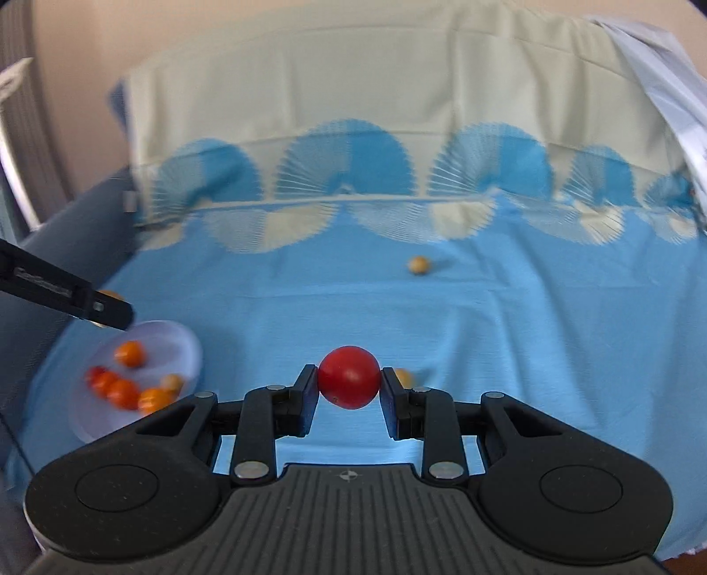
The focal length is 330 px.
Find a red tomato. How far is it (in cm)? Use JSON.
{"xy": [349, 377], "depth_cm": 12.7}
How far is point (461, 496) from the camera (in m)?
0.05
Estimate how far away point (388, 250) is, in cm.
49.4
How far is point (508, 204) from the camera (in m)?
0.53
